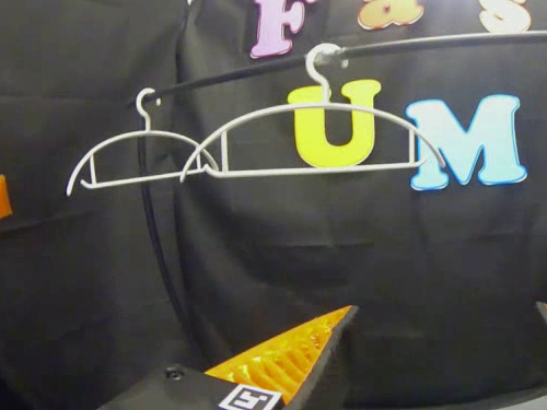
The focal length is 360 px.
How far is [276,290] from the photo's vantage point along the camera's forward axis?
49.09 inches

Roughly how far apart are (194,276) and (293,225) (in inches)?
21.02

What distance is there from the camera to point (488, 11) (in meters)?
0.812

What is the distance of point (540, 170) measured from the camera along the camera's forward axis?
0.811 m

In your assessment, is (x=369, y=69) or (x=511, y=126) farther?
(x=369, y=69)

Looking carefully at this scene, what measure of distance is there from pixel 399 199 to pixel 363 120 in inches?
11.89

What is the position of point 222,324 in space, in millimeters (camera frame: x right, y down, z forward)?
(-259, 539, 1380)

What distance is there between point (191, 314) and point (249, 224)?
560 millimetres

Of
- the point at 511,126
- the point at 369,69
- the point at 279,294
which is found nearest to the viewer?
the point at 511,126

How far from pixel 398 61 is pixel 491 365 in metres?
1.269

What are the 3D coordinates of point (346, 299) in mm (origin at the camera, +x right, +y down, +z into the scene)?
(223, 362, 1144)

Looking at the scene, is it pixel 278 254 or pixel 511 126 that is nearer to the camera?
pixel 511 126

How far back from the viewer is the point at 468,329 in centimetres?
99.5

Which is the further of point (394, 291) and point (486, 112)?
point (394, 291)

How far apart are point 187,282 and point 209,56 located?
982mm

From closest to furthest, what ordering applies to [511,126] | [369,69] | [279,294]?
[511,126]
[369,69]
[279,294]

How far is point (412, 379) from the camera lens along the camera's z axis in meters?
1.106

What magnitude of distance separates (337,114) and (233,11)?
67.3 cm

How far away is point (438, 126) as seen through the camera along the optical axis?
3.035 feet

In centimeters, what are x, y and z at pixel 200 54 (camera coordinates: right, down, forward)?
(-33.7, -60.4, 122.4)

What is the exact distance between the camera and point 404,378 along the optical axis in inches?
44.02

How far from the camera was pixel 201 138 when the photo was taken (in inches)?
50.14

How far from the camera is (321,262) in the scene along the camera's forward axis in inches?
45.66
